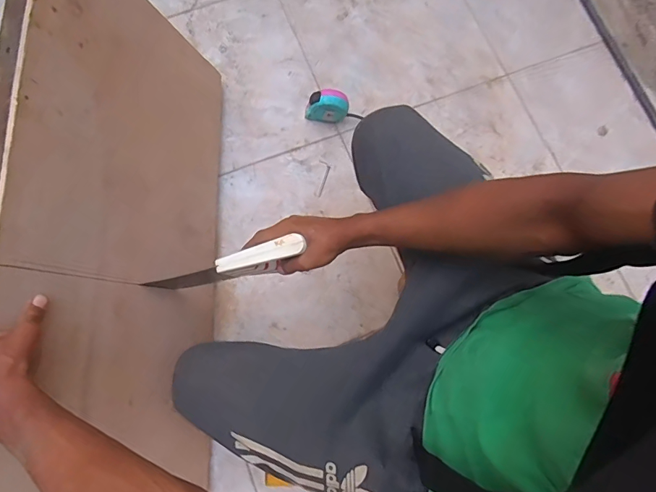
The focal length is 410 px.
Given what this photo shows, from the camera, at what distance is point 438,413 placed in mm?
485

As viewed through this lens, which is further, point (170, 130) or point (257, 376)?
point (170, 130)

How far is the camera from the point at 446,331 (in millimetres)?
548

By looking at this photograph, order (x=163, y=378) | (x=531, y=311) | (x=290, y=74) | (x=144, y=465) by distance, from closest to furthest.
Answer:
(x=144, y=465) → (x=531, y=311) → (x=163, y=378) → (x=290, y=74)

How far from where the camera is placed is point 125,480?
0.278m

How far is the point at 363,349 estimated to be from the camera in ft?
1.878

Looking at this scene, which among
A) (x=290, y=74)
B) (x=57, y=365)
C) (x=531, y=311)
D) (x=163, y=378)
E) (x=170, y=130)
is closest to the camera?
(x=57, y=365)

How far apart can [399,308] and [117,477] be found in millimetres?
391

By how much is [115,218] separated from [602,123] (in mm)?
991

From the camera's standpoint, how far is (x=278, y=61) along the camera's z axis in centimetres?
89.8

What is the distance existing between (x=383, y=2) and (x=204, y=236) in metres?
0.686

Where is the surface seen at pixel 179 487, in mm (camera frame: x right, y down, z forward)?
(-109, 175, 291)

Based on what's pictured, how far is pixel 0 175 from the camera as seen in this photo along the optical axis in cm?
39.5

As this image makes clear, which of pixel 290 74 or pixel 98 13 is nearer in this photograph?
pixel 98 13

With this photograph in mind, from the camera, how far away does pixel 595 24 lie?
1004mm

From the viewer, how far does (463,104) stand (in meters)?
0.924

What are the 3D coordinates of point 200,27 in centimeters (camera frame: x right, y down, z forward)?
(-29.0, -49.3, 89.2)

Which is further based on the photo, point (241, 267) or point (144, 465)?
point (241, 267)

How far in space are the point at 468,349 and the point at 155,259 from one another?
0.445m

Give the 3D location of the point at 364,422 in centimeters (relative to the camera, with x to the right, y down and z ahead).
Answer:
(4.1, 21.5, 51.8)

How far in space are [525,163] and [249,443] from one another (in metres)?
0.762

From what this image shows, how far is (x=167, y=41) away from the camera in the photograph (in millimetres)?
677

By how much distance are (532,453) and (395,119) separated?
0.440 metres
